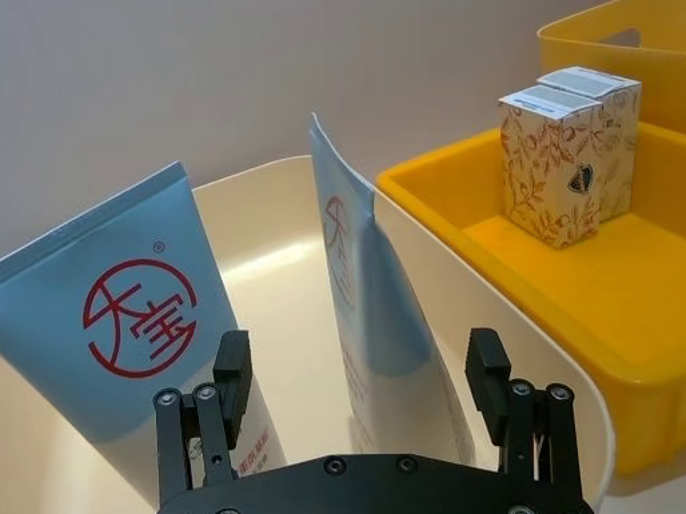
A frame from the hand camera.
Which is the closer of the two, point (401, 343) or point (515, 339)? Tell me briefly. Answer: Point (401, 343), it seems.
What's the distance to point (188, 23) from the camera position (mm)? Tell me briefly. Answer: It's roughly 373 mm from the lens.
If you measured from the camera, would the red circle logo at (116, 313) or point (558, 130) be closer? Tell me briefly. Answer: The red circle logo at (116, 313) is nearer the lens.
